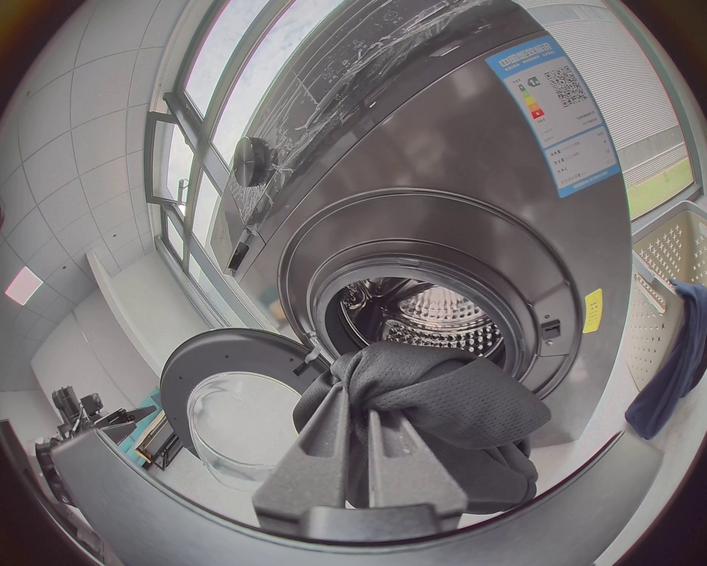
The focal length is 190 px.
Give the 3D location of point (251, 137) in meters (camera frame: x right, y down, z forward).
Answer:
(-0.113, -0.160, 0.165)

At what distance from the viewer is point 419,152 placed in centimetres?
12.1

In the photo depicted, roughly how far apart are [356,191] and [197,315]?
13.778ft

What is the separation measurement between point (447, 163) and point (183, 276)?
170.28 inches

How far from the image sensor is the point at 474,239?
14.6cm

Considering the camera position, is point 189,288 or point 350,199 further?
point 189,288

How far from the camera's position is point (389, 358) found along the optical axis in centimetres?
8.3

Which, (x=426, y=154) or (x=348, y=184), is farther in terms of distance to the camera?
(x=348, y=184)

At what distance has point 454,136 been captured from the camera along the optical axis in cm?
10.4

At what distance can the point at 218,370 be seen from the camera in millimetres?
310

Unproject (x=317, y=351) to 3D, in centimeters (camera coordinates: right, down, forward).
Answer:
(-7.6, 14.5, 38.3)

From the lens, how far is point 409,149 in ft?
0.403

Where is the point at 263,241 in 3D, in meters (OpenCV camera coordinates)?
(-0.131, -0.059, 0.261)

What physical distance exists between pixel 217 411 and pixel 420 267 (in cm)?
46.9

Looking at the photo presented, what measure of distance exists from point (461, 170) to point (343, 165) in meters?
0.097

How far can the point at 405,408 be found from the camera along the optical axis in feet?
0.233

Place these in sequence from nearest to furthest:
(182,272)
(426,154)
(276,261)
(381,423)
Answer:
(381,423), (426,154), (276,261), (182,272)

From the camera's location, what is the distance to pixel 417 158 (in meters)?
0.125

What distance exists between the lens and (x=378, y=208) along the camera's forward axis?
169 mm

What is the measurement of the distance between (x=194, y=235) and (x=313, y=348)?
2.826 meters

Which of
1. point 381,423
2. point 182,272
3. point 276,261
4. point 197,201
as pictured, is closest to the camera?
point 381,423

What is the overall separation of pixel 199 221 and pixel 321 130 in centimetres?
261.2

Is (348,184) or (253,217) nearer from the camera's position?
(348,184)
